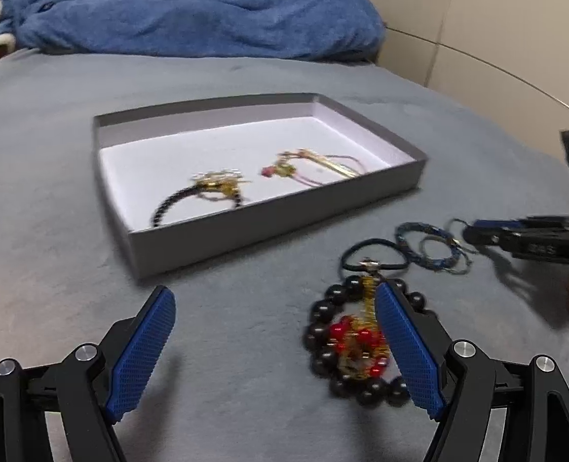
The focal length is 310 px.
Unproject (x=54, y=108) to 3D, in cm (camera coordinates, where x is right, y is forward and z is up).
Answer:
(-34.0, 34.3, 17.5)

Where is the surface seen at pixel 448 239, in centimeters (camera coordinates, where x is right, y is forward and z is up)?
(14.5, 25.1, -1.0)

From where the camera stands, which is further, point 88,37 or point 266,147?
point 88,37

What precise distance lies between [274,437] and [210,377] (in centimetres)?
4.1

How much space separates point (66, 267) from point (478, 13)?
1708 millimetres

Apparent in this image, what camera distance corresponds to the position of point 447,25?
1.183 meters

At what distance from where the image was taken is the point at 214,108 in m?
0.328

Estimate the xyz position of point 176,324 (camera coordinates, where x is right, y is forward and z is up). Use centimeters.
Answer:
(-5.6, 15.3, -5.0)

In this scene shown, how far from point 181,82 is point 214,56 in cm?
44.7

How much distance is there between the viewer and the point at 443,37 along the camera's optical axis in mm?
1236

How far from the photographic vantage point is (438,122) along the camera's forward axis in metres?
0.574

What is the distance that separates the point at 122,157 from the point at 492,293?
1.134 ft

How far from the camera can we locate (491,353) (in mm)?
160

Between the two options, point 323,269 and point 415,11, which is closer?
point 323,269

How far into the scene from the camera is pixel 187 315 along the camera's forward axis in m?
0.158

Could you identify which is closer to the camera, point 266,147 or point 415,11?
point 266,147

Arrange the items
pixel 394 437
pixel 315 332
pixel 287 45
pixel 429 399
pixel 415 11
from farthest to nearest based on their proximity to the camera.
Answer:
pixel 415 11, pixel 287 45, pixel 315 332, pixel 394 437, pixel 429 399

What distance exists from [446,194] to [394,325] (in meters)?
0.279

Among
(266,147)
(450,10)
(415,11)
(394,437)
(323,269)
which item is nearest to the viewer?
(394,437)

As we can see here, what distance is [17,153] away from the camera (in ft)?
0.783

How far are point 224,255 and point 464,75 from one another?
156.6cm

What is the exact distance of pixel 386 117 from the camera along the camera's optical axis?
1.712 ft

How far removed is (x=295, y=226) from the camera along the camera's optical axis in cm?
22.3
